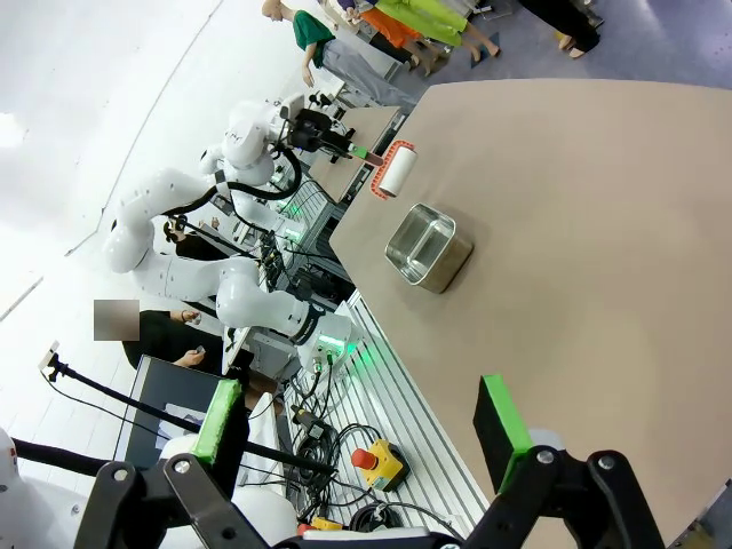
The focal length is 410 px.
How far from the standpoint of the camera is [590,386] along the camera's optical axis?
0.39m

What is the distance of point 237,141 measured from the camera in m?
0.86

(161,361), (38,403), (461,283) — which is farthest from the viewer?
(38,403)

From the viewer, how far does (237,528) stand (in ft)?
0.24

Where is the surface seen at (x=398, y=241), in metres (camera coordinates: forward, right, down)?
(0.811, 0.061, -0.078)

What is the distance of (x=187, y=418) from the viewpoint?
1.17 metres

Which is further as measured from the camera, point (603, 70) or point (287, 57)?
point (287, 57)

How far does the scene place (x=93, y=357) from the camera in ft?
9.68

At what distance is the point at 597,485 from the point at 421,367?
57.1 cm

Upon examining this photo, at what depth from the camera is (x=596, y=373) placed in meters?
0.39

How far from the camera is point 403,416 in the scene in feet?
2.79

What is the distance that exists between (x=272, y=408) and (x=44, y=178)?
4.51 metres

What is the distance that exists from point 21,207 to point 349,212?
4.90 metres

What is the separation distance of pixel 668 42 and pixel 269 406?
7.768 feet

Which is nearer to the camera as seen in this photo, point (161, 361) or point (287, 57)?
point (161, 361)

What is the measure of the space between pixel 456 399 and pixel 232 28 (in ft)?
14.32

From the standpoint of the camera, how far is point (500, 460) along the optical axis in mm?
106

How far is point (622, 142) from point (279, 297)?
0.89 m

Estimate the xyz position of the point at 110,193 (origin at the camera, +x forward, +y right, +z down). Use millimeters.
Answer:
(4046, -2936, -1006)

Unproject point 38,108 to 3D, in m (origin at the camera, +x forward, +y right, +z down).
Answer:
(3.342, -3.741, -1.976)

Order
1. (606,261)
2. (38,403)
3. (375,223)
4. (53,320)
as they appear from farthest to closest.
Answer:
(53,320) > (38,403) > (375,223) > (606,261)

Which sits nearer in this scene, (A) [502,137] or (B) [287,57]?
(A) [502,137]

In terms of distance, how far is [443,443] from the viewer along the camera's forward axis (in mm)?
724
